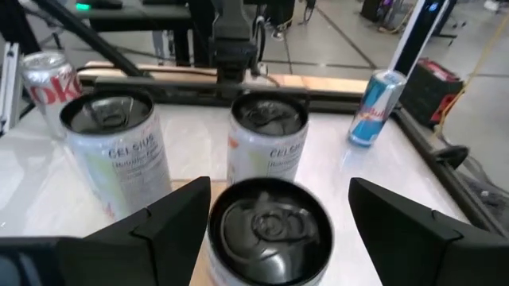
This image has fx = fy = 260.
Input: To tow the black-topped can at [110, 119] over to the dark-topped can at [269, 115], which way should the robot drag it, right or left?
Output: right
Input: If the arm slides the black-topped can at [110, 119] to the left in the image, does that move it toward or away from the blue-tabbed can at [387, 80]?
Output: away from
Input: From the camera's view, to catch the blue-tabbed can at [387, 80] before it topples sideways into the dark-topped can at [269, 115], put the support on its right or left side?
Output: left
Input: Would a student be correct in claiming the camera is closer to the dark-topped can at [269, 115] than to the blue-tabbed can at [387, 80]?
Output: yes
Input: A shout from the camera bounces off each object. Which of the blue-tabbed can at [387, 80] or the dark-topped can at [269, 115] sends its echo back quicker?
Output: the dark-topped can
